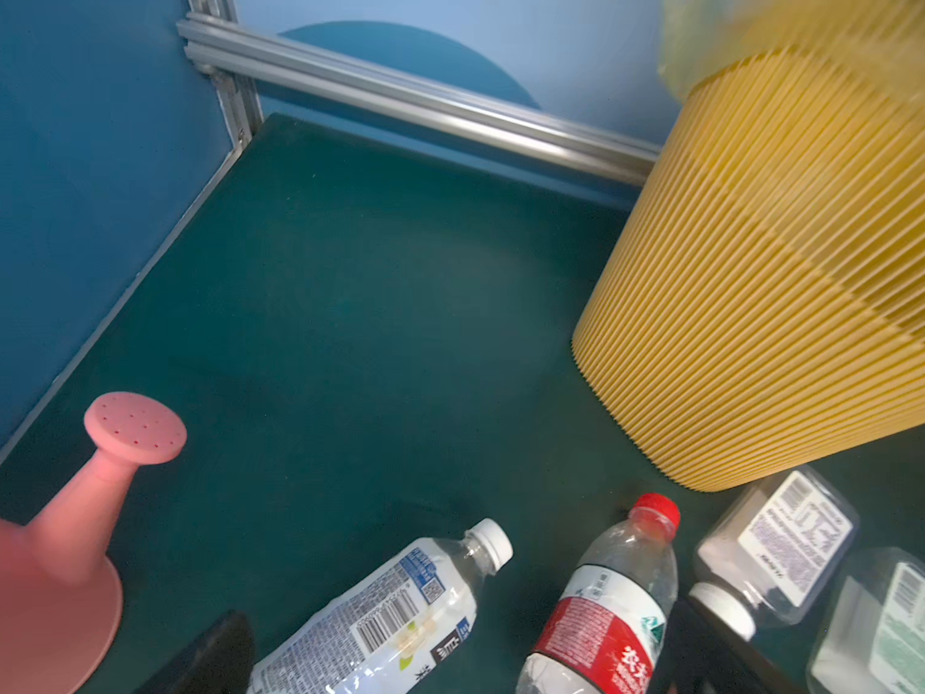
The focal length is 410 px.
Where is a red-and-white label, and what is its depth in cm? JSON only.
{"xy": [604, 629], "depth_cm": 23.6}
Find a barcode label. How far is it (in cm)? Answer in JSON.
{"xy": [397, 611], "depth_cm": 23.1}
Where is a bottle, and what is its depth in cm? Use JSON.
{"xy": [365, 649], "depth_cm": 21.7}
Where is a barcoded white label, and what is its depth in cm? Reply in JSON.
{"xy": [799, 527], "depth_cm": 31.5}
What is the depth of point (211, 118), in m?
0.464
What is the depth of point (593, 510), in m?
0.339
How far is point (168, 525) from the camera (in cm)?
28.3
